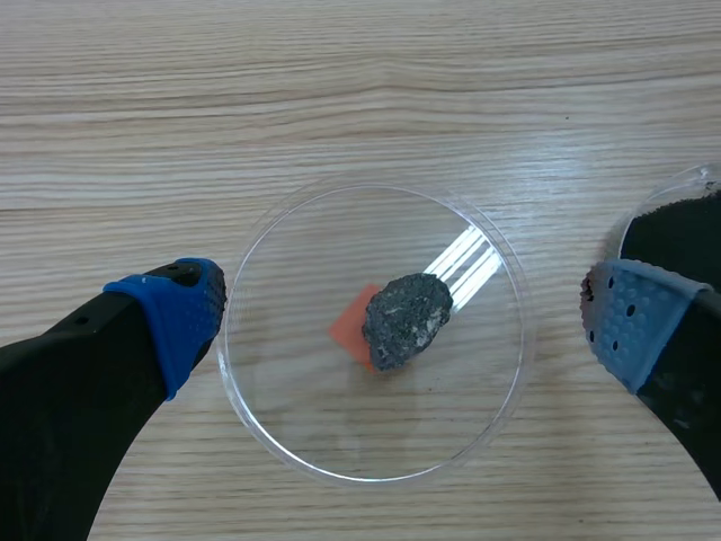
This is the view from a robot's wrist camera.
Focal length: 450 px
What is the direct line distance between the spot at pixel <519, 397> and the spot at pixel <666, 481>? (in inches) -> about 1.9 inches
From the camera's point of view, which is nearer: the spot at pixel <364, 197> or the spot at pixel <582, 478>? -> the spot at pixel <582, 478>
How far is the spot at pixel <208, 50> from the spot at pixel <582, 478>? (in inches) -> about 7.8 inches
